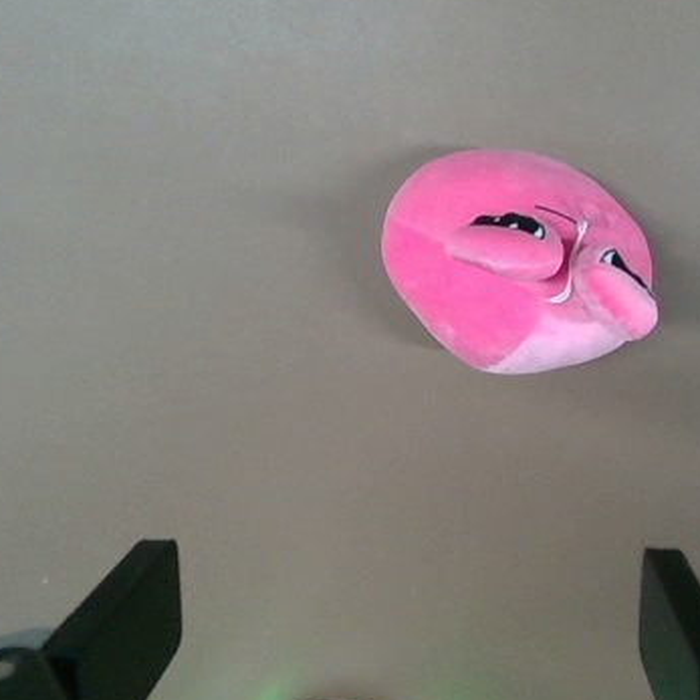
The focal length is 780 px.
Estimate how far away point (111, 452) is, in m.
0.659
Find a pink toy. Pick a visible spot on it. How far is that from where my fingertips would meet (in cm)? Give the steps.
Where the fingertips would meet: at (410, 596), depth ≈ 16.4 cm
Pink toy: at (515, 257), depth ≈ 41.8 cm
Ahead = object depth − fingertip depth = 41.8 − 16.4 = 25.4 cm
Right of the fingertips ≈ 4.0 cm
Down from the fingertips ≈ -8.6 cm
Total distance = √(ahead² + right² + down²) = √(25.4² + 4.0² + (-8.6)²) = 27.1 cm
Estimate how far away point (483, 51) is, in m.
0.578
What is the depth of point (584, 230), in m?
0.478
